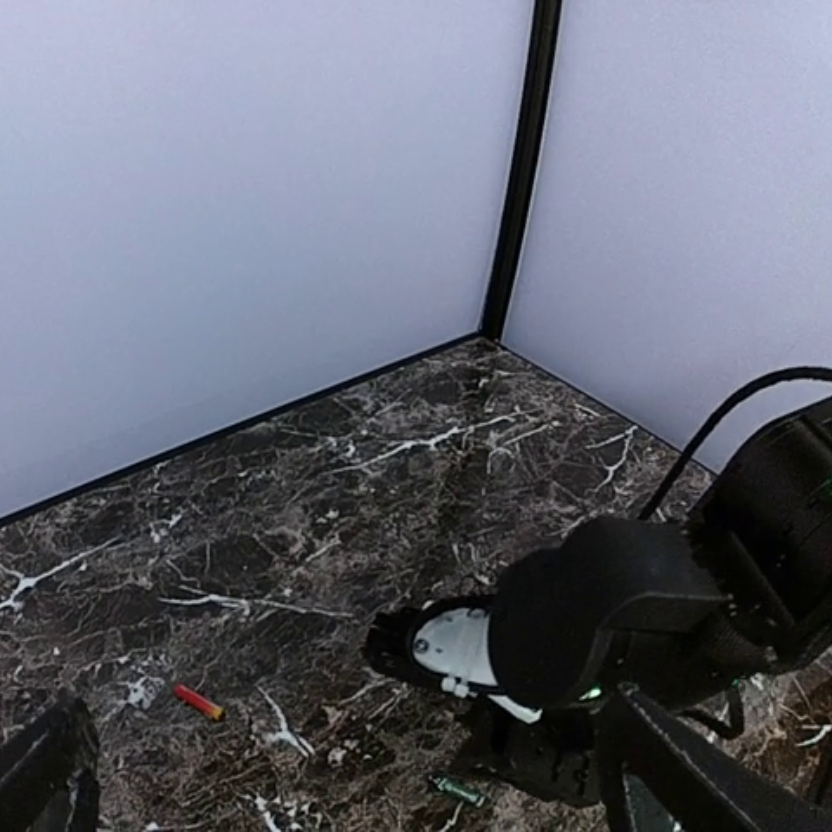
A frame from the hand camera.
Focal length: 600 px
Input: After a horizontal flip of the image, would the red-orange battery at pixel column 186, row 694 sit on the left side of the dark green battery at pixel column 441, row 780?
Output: no
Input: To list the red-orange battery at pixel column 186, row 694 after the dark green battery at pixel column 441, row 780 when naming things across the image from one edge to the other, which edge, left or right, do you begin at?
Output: right
